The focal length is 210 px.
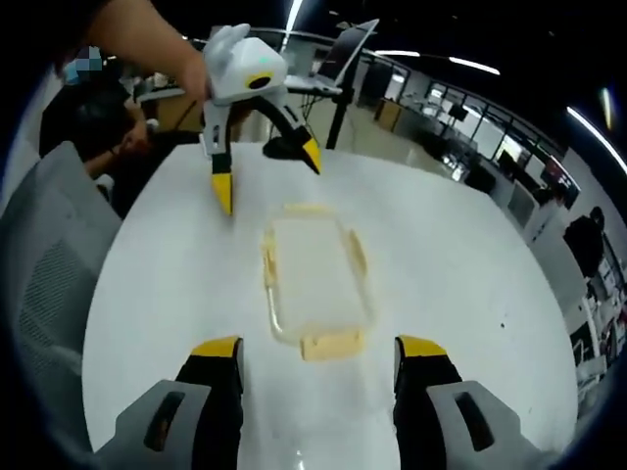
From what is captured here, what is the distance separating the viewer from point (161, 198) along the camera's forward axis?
25.3cm

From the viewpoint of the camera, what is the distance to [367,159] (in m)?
0.51

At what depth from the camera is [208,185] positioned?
0.30 meters

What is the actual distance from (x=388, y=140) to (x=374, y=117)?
59.58 inches

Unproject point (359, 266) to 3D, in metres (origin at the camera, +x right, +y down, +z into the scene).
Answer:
(0.052, 0.032, 0.252)

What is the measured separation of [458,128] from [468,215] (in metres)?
4.86

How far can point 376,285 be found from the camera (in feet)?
0.79

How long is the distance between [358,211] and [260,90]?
0.769ft

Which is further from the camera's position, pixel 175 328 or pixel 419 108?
pixel 419 108

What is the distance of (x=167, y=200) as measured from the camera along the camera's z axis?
0.25m

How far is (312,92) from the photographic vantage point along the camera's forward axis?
424 millimetres

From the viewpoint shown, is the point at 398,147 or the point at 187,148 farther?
the point at 398,147

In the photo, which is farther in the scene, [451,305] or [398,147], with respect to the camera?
[398,147]

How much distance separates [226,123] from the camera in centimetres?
18.7

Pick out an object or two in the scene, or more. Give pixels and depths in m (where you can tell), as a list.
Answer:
- grey mesh chair [48, 255]
- white table [451, 264]: 0.300 m
- clear plastic food container [315, 279]

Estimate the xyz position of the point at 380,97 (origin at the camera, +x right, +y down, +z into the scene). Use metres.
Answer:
(1.628, -3.668, 4.200)

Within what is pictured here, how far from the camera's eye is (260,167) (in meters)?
0.36

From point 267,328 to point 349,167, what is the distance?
0.38 m
